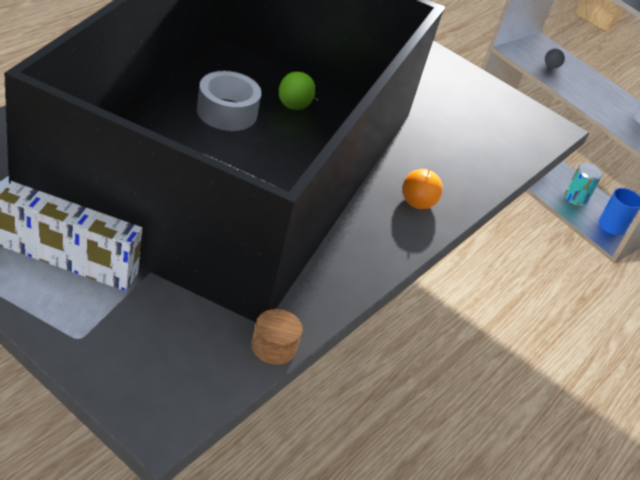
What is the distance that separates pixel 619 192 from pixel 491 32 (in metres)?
1.041

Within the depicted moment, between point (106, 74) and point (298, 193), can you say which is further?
point (106, 74)

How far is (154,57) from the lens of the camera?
145.0 centimetres

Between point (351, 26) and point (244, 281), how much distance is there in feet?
1.967

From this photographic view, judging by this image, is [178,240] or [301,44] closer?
[178,240]

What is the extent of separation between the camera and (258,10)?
5.247 ft

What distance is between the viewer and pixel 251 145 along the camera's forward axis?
1453mm

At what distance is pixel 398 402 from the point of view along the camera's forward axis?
1.995 m

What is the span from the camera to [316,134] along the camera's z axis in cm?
151.1

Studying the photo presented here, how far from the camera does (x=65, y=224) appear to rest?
3.697 feet

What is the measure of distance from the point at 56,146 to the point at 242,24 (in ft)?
1.950

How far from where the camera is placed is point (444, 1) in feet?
11.403

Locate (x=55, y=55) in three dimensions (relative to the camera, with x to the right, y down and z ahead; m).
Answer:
(-0.346, -0.241, 1.169)

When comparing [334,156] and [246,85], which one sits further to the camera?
[246,85]

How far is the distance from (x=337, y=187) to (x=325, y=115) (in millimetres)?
338

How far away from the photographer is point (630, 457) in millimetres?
2016

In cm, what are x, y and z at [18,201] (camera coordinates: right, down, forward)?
(-38.3, -4.9, 113.4)
